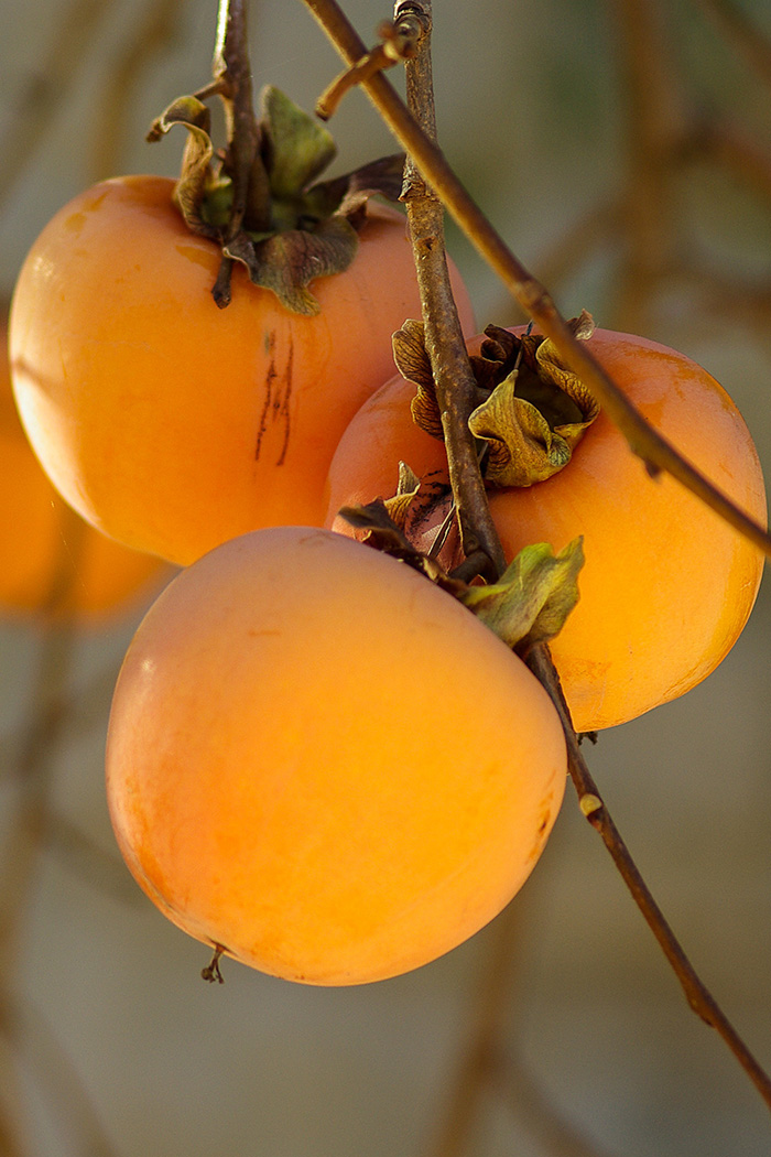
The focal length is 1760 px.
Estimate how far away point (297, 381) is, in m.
0.281
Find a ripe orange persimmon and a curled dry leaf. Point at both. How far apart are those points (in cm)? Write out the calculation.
Ripe orange persimmon: at (191, 370), depth: about 28.0 cm
Curled dry leaf: at (510, 400), depth: about 24.0 cm
Gap across the image: about 4.9 cm
Depth gap = 28.0 - 24.0 = 4.0 cm
Straight-line distance = sqrt(gap across the image^2 + depth gap^2) = sqrt(4.9^2 + 4.0^2) = 6.3 cm
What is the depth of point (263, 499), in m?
0.287
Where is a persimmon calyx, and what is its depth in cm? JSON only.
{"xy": [278, 197], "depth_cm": 31.3}
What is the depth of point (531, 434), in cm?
24.4
